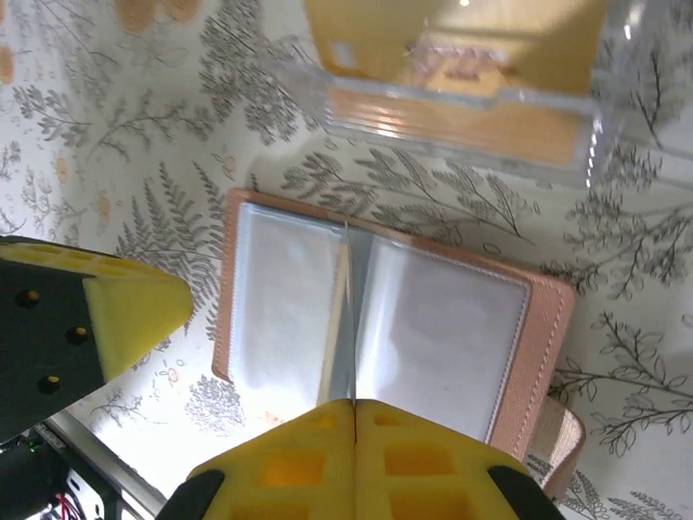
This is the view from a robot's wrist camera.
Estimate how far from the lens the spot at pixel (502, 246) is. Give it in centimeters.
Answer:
14.8 cm.
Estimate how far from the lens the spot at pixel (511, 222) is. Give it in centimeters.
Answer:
14.5 cm.
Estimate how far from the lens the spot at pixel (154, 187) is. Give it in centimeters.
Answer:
24.8 cm.
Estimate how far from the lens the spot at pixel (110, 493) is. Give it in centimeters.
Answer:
34.0 cm.
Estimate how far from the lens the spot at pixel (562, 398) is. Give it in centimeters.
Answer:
14.6 cm.
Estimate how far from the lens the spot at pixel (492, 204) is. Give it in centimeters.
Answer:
14.8 cm.
